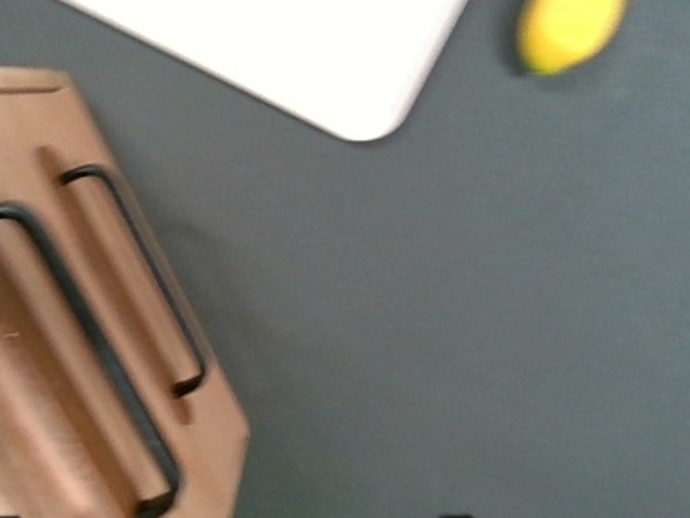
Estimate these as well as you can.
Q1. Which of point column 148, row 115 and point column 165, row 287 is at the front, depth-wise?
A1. point column 165, row 287

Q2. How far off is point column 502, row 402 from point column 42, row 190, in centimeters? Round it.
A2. 42

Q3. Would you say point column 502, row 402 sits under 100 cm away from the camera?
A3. Yes.

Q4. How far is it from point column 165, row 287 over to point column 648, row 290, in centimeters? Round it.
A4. 39

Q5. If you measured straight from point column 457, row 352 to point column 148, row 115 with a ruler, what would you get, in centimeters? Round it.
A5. 32

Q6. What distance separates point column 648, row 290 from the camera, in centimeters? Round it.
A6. 60

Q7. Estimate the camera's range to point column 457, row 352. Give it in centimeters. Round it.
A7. 61

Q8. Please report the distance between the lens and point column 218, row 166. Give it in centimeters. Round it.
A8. 57

